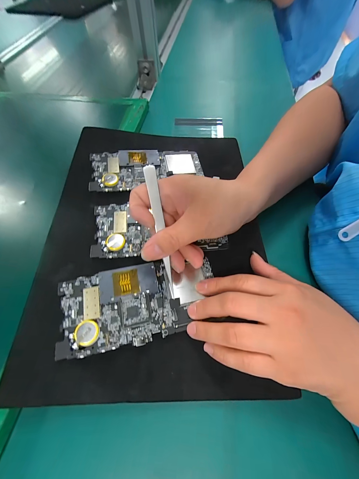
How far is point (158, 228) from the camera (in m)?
0.180
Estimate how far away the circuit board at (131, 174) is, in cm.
28.1
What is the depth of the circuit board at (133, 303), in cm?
19.4
